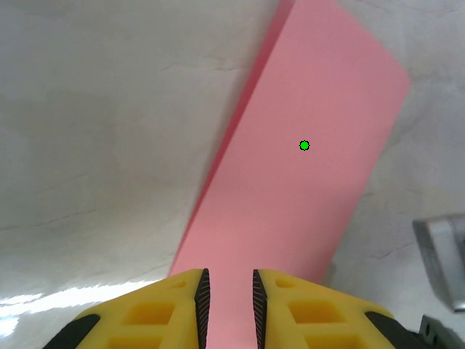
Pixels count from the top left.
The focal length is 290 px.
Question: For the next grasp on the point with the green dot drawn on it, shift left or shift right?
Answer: right

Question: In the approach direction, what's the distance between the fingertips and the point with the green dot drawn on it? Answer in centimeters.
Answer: 7.6 cm

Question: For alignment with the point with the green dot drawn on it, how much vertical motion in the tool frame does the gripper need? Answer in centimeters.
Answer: 2.0 cm up

